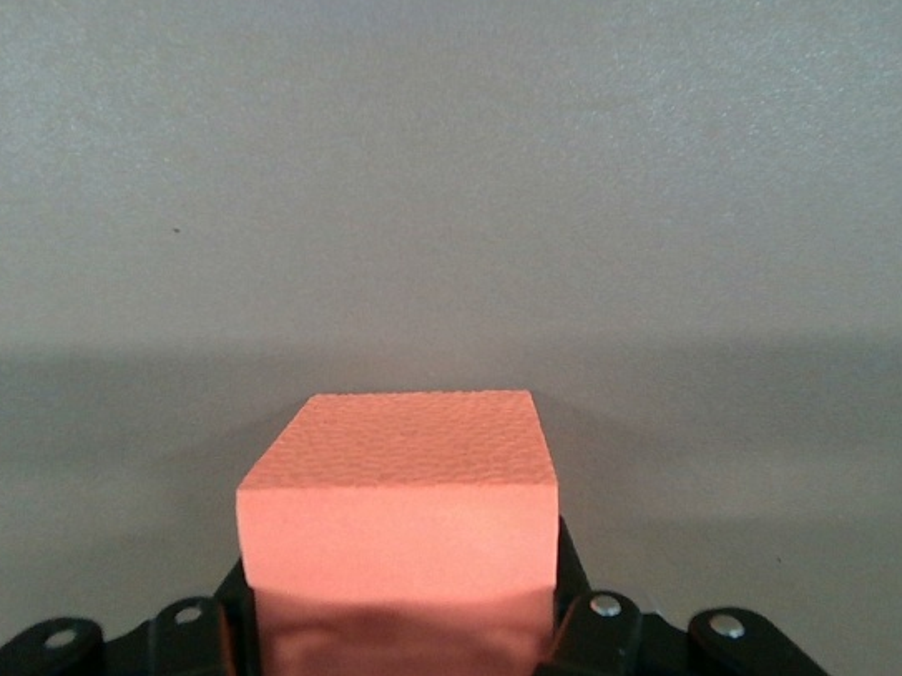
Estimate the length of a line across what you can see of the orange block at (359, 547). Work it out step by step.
True size ≈ 5.9 cm
Edge pixels: (241, 547), (555, 547)
Size in pixels = 555 − 241 = 314 px
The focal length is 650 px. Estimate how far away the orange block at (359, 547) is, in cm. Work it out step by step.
Depth = focal length × true size / size in pixels = 650 × 5.9 / 314 = 12.2 cm
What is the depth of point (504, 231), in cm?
17.4
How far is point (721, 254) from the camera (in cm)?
17.7
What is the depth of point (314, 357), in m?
0.17
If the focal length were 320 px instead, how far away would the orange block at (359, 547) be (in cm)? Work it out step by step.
Depth = focal length × true size / size in pixels = 320 × 5.9 / 314 = 6.0 cm
